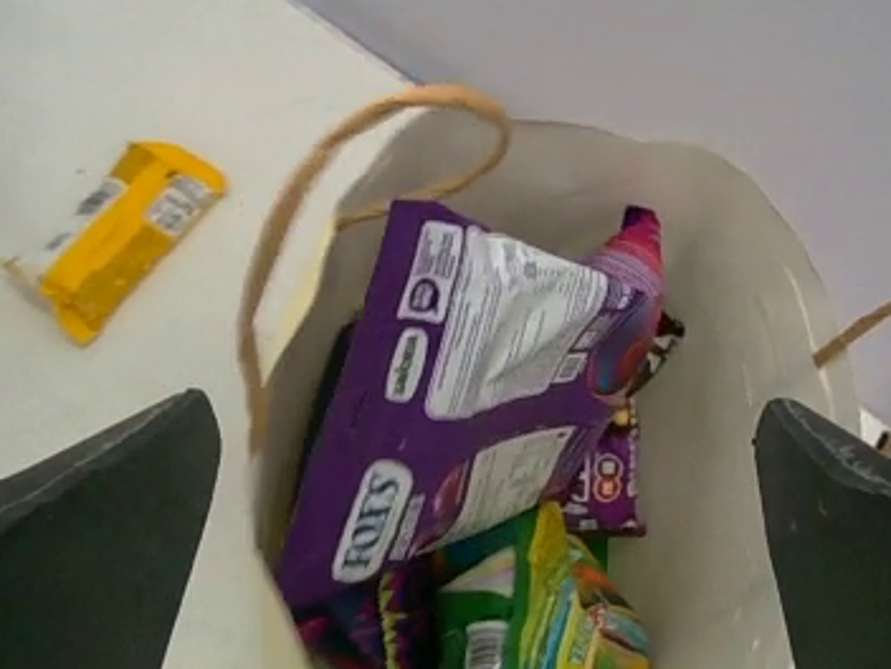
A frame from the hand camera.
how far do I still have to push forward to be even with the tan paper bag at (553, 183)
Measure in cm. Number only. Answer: 18.2
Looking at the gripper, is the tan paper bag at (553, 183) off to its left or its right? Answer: right
